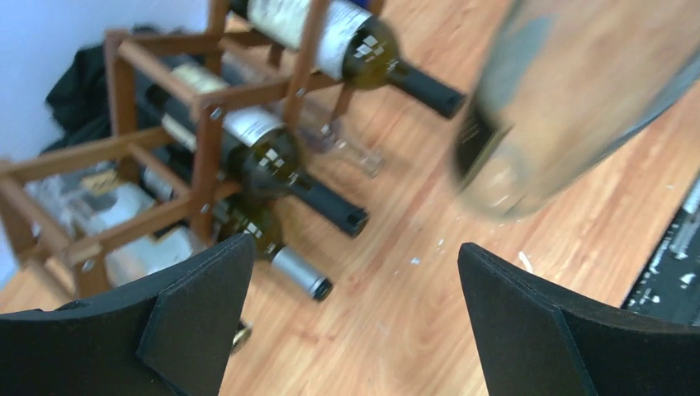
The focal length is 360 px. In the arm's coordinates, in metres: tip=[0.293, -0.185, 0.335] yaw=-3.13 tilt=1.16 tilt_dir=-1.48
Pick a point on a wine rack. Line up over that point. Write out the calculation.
Wine rack: at (132, 49)
Where the gripper would land: (397, 286)
Offset right in the image ≈ -0.205 m
Offset up in the image ≈ 0.176 m
Image right, in the arm's axes = (cos(yaw), sin(yaw)) = (cos(-3.13), sin(-3.13)) = (-1.000, -0.012)
Image up, in the arm's axes = (-sin(yaw), cos(yaw)) = (0.012, -1.000)
Move = offset right × image right + offset up × image up = -0.205 × (-1.000, -0.012) + 0.176 × (0.012, -1.000) = (0.207, -0.174) m
Goal = tip + move = (0.293, -0.185) + (0.207, -0.174) = (0.500, -0.359) m
Length of the move = √(0.207² + (-0.174)²) = 0.270 m
Lined up to begin with (within 0.02 m)? 0.270 ≥ 0.02, so no
